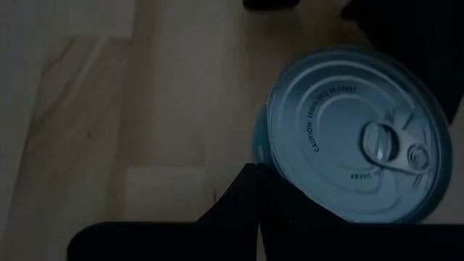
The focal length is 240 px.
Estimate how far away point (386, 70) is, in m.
0.111
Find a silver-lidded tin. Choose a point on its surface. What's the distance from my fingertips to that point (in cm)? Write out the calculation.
Where the fingertips would meet: at (255, 172), depth ≈ 10.9 cm
Silver-lidded tin: at (359, 148), depth ≈ 10.6 cm
Forward = object depth - fingertip depth = 10.6 - 10.9 = -0.3 cm
Right of the fingertips ≈ 4.7 cm
Down from the fingertips ≈ -1.1 cm
Straight-line distance = √(forward² + right² + down²) = √((-0.3)² + 4.7² + (-1.1)²) = 4.8 cm
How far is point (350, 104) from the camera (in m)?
0.110
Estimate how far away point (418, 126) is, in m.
0.108
